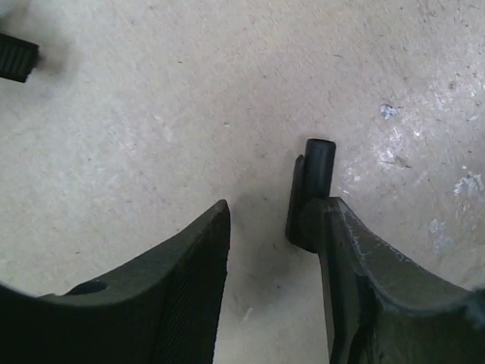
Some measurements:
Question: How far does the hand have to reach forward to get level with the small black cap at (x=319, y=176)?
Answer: About 1.0 cm.

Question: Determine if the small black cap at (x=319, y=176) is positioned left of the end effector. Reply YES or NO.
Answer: NO

